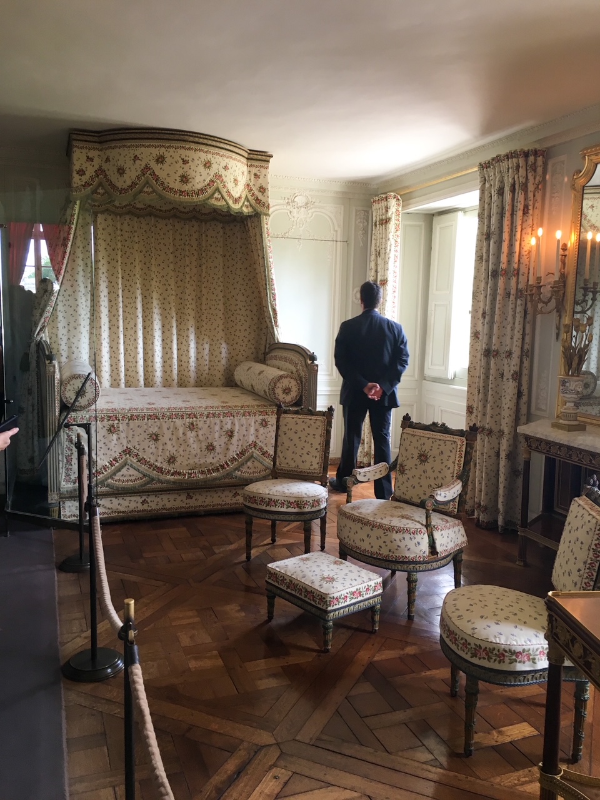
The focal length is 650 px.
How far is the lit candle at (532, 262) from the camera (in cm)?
425.8
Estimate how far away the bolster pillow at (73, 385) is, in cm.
417.2
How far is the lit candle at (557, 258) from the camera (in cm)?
408.6
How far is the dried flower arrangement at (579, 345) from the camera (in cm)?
385.0
